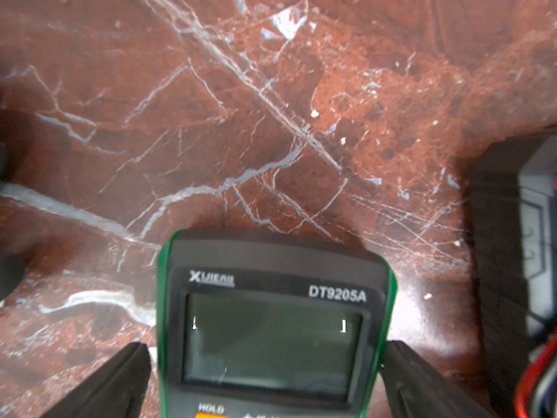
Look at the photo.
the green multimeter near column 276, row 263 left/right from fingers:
Right: 0.004 meters
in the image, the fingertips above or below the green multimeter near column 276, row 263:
Below
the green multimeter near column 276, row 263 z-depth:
0.084 meters
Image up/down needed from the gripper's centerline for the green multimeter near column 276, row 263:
Up
